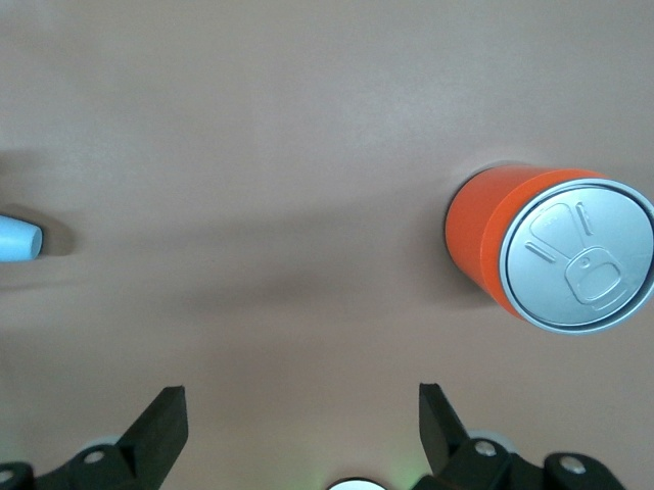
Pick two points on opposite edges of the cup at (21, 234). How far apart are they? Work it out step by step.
True size ≈ 6.2 cm
Edge pixels: (21, 219), (21, 260)
Size in pixels = 260 − 219 = 41 px
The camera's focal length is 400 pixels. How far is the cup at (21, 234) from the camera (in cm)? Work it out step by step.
Depth = focal length × true size / size in pixels = 400 × 6.2 / 41 = 60.5 cm
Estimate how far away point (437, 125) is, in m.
0.569
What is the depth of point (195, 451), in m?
0.723
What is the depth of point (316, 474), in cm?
72.1
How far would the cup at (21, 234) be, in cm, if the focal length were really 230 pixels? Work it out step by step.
Depth = focal length × true size / size in pixels = 230 × 6.2 / 41 = 34.8 cm
